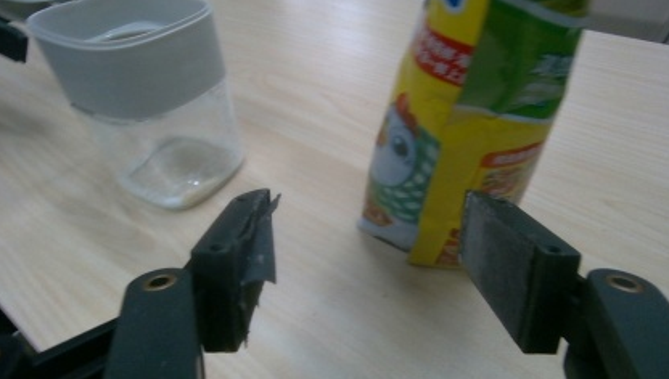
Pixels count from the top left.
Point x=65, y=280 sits 18.4 centimeters from the camera.
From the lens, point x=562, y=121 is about 29.3 centimeters away.
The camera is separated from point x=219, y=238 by 7.3 centimeters.
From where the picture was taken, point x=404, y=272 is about 18.6 centimeters away.
